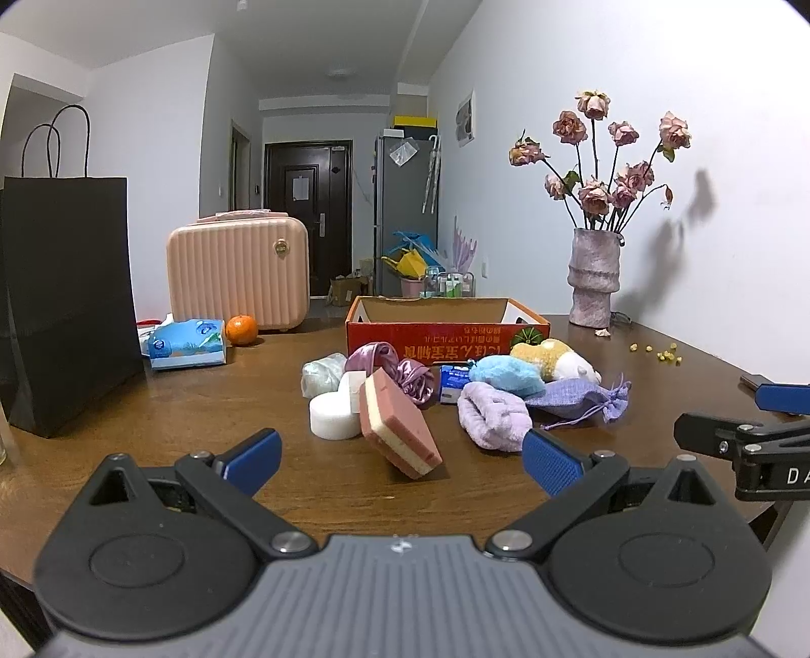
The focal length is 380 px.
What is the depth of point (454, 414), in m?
0.448
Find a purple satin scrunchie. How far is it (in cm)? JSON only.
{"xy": [414, 378], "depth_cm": 45.8}
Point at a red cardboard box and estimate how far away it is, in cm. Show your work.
Position in the image: (437, 330)
Endpoints: (346, 330), (548, 332)
Span in pixels = sqrt((548 - 346)**2 + (332 - 330)**2) = 202 px
Real span ~ 32.6 cm
Distance from the camera = focal length * real span / span in pixels = 380 * 32.6 / 202 = 61.3 cm
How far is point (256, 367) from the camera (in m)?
0.583
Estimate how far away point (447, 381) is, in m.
0.478
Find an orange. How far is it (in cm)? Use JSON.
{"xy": [240, 330], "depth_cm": 66.9}
